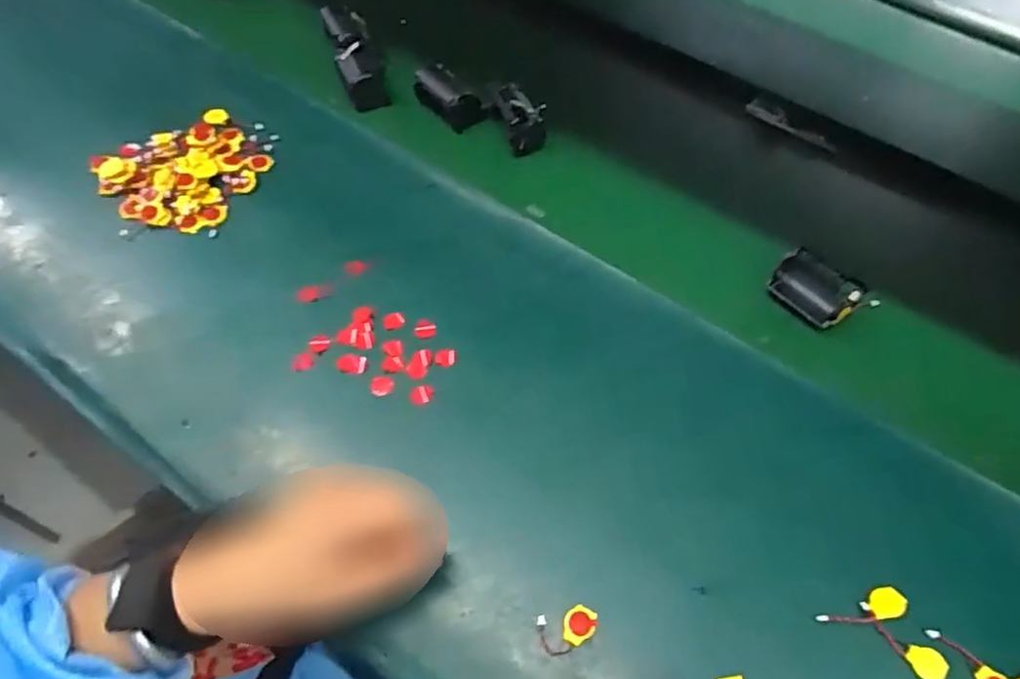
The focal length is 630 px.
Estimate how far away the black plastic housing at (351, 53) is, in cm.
68.7
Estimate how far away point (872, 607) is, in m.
0.42
